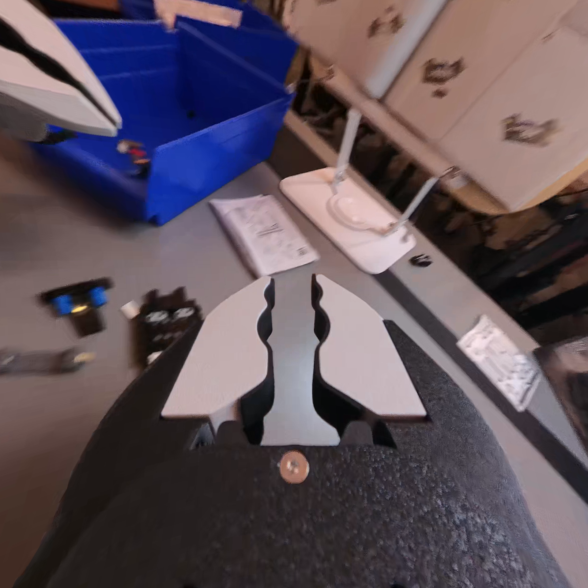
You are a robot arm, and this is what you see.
Prompt: I'm trying to figure out if the spot at pixel (531, 330) or the spot at pixel (103, 29) is closer to the camera. Which? Tell me briefly.
Response: The spot at pixel (103, 29), by the look of it.

Prompt: What is the true 3D distance from the spot at pixel (486, 285) to the spot at pixel (531, 330)? Answer in a sentence.
Response: It comes to 167.8cm.

Prompt: What distance is there between the spot at pixel (569, 405) and the spot at pixel (179, 554)? Answer in a sentence.
Response: I'd say 50.8cm.

Prompt: Tell me whether the spot at pixel (179, 554) is closer to the camera than the spot at pixel (569, 405).
Response: Yep

Prompt: I want to know how far the spot at pixel (573, 553) is from the camera. Tell me briefly.
Response: Maybe 24.5cm.

Prompt: Depth check: which is nearer the camera, the spot at pixel (486, 285) or the spot at pixel (295, 395)? Answer in a sentence.
Response: That's the spot at pixel (295, 395).

